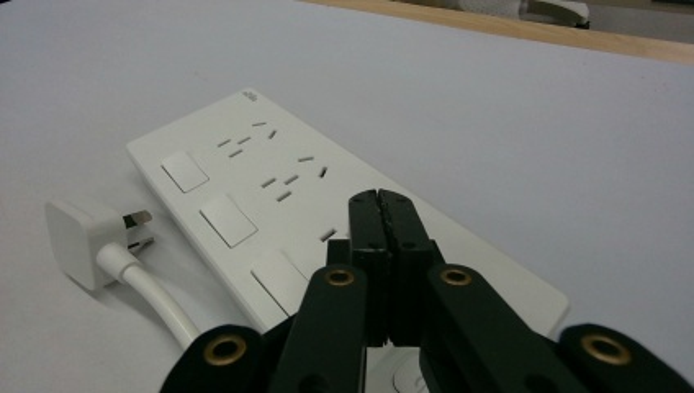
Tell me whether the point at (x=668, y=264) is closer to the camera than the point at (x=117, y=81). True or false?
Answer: True.
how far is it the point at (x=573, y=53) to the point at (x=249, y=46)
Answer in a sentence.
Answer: Measured point to point, the point at (x=573, y=53) and the point at (x=249, y=46) are 28.0 cm apart.
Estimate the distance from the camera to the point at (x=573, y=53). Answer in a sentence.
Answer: The distance between the lens and the point at (x=573, y=53) is 28.8 cm.
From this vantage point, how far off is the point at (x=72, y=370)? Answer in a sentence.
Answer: The estimated depth of the point at (x=72, y=370) from the camera is 13.9 cm.
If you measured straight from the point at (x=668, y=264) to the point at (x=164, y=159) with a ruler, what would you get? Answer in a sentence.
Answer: The 3D distance between the point at (x=668, y=264) and the point at (x=164, y=159) comes to 24.4 cm.
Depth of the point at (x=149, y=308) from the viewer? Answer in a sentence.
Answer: From the viewpoint of this photo, the point at (x=149, y=308) is 15.5 cm away.
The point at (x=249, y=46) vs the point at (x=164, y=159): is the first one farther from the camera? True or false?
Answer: True.
